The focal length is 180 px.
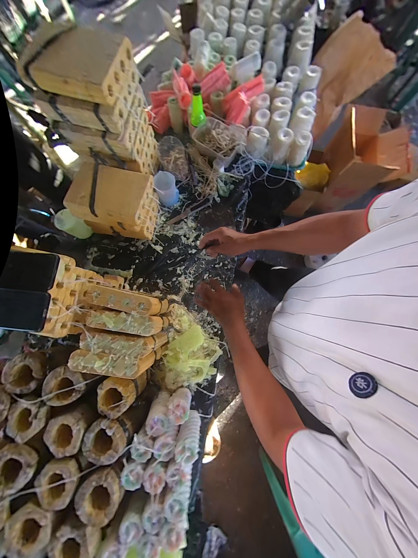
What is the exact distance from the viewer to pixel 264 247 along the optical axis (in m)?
0.496

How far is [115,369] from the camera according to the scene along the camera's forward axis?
0.408m

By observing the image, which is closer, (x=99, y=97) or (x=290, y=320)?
(x=290, y=320)

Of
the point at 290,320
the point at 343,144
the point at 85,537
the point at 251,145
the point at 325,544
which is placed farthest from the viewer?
the point at 343,144

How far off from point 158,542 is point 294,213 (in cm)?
170.3

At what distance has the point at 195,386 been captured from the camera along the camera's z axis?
0.589m

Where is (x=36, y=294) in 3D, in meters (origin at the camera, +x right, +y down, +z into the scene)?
(-0.342, 0.031, 0.360)

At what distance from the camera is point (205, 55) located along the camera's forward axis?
760 mm

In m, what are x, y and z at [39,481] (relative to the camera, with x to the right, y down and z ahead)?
(-0.393, 0.468, 0.419)

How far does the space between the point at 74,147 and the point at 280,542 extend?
245.1 cm

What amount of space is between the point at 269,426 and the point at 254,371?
3.77 inches

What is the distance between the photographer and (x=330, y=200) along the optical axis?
1.326 metres

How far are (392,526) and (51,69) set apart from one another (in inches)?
36.12

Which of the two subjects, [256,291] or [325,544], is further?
[256,291]

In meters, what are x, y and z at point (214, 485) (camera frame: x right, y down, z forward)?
(0.034, 1.392, 1.219)

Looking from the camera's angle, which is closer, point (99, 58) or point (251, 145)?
point (99, 58)

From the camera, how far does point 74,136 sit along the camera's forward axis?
0.535 m

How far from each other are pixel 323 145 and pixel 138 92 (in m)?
1.396

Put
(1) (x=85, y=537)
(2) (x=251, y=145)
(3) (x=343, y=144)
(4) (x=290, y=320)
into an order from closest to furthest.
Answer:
(4) (x=290, y=320) < (1) (x=85, y=537) < (2) (x=251, y=145) < (3) (x=343, y=144)

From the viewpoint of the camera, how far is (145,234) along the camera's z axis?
620 mm

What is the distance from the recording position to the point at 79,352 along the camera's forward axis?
41.9 centimetres

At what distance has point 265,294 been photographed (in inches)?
58.15

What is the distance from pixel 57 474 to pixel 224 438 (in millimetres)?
1181
